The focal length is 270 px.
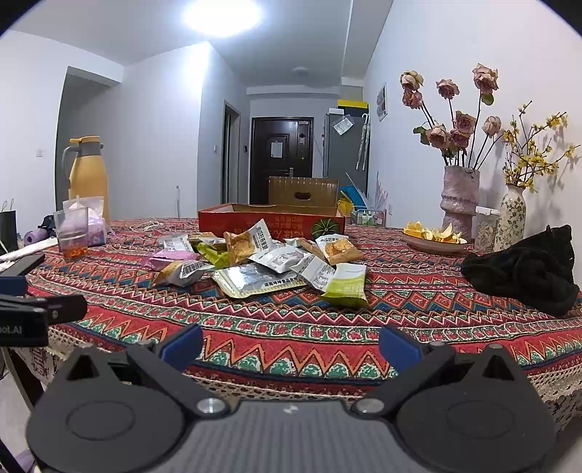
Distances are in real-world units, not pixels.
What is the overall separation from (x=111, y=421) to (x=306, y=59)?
13.832 ft

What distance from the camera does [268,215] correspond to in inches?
22.41

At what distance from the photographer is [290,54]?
2912mm

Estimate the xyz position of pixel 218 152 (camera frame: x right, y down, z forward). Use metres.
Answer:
(-1.024, -1.528, 3.451)

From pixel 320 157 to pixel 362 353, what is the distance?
4964 mm

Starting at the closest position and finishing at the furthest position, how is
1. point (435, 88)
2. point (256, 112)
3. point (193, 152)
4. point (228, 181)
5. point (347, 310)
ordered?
point (347, 310)
point (435, 88)
point (193, 152)
point (228, 181)
point (256, 112)

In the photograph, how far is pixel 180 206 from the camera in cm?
298.7

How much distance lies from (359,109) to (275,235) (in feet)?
10.370

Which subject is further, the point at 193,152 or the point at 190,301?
the point at 193,152

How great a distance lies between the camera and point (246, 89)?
163.50 inches

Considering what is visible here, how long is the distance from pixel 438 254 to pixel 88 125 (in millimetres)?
4470

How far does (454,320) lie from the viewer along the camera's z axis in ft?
0.894

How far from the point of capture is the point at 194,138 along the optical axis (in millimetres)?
2744

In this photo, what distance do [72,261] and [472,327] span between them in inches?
26.72

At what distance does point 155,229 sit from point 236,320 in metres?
0.623

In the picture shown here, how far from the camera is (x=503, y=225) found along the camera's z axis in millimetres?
471

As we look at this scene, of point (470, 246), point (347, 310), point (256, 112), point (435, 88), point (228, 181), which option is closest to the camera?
point (347, 310)

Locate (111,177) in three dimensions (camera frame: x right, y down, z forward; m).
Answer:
(-2.442, -1.157, 2.947)

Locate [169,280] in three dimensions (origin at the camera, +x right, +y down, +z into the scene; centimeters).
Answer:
(-16.4, 2.3, 33.5)

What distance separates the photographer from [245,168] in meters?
4.731

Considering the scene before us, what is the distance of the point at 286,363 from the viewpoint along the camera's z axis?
0.675 feet

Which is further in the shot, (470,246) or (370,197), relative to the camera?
(370,197)

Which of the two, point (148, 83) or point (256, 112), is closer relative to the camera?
point (148, 83)
